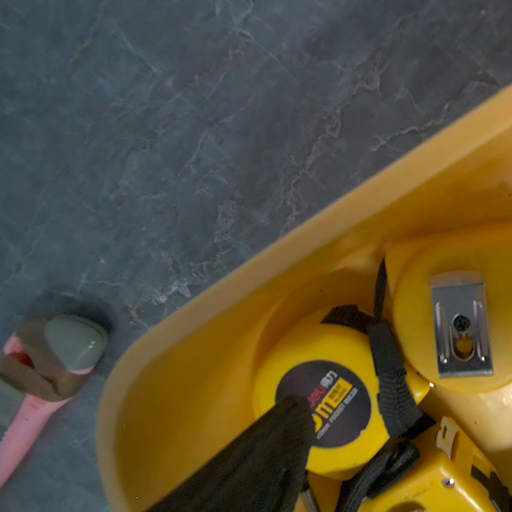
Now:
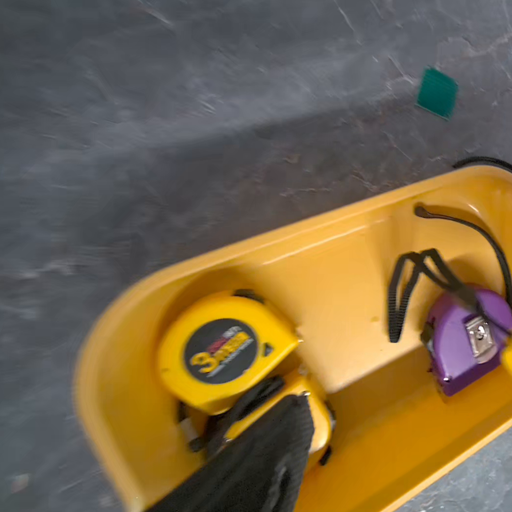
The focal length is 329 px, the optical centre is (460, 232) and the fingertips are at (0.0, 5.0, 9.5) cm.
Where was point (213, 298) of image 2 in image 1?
[297, 330]
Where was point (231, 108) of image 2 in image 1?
[272, 24]
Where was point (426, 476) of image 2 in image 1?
out of view
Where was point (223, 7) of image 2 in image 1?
out of view
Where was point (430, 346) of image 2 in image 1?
out of view
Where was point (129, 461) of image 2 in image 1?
out of view
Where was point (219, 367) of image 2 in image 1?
[325, 426]
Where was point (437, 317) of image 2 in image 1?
out of view
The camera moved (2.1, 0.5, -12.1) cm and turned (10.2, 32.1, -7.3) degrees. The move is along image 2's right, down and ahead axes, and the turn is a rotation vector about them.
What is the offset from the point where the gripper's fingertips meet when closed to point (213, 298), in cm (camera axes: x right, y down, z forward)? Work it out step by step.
In image 1: (297, 330)
Lens distortion: small
With the camera's turn undone = (297, 330) rotated by (-10.2, -32.1, 7.3) degrees = (-161, 449)
Parallax in x = -161 - 213 = -374 px
Pixels from centre = -161 - 460 = -621 px
Depth = (focal length · move right - pixels from centre · move ahead) / parallax = (329 · 2.1 - (-621) · (-12.1)) / (-374) = (690.9 - 7514.1) / (-374) = -6823.2 / (-374) = 18.2 cm
Right of the camera ≈ -13.7 cm
Down from the camera ≈ 3.4 cm
From the fingertips = (right, down, depth) - fingertips = (-13.7, 3.4, 18.2) - (0.0, 5.0, 9.5) = (-13.7, -1.6, 8.7) cm
Is that point where the fingertips would close? no
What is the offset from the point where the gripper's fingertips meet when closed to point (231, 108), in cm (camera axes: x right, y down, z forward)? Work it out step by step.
In image 1: (272, 24)
Lens distortion: small
With the camera's turn undone = (272, 24) rotated by (-10.2, -32.1, 7.3) degrees = (-21, -55)
Parallax in x = -21 - 231 = -252 px
Pixels from centre = -21 - 460 = -481 px
Depth = (focal length · move right - pixels from centre · move ahead) / parallax = (329 · 2.1 - (-481) · (-12.1)) / (-252) = (690.9 - 5820.1) / (-252) = -5129.2 / (-252) = 20.4 cm
Right of the camera ≈ -14.2 cm
Down from the camera ≈ -7.2 cm
From the fingertips = (right, down, depth) - fingertips = (-14.2, -7.2, 20.4) - (0.0, 5.0, 9.5) = (-14.2, -12.2, 10.9) cm
Is that point where the fingertips would close? no
